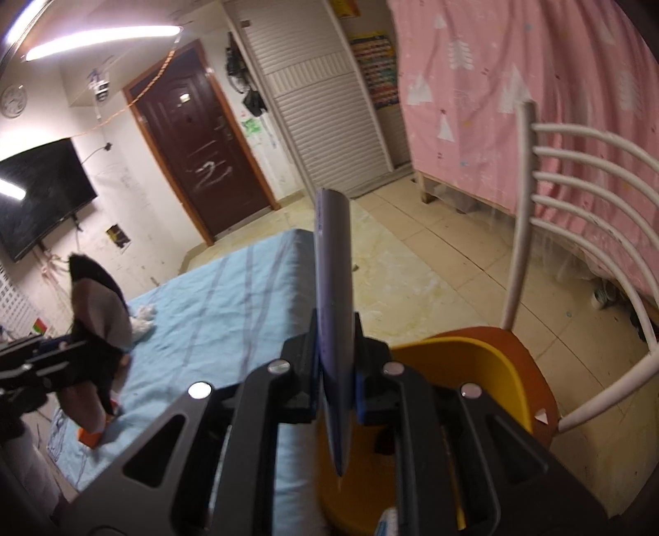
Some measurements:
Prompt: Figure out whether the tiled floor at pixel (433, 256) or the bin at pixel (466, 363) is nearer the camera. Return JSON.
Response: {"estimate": "bin"}

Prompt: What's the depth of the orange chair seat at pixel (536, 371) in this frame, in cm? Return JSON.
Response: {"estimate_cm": 32.5}

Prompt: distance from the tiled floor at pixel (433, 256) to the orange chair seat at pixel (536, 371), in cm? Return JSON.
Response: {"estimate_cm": 99.4}

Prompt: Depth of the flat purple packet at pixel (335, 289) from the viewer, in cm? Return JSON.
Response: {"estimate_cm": 8.3}

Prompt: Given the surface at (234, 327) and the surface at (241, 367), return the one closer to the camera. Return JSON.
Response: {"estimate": "surface at (241, 367)"}

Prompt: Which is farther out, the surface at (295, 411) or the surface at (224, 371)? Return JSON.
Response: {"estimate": "surface at (224, 371)"}

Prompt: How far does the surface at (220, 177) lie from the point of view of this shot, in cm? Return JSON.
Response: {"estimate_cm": 230.1}

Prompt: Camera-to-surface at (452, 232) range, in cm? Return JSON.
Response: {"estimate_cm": 136.0}

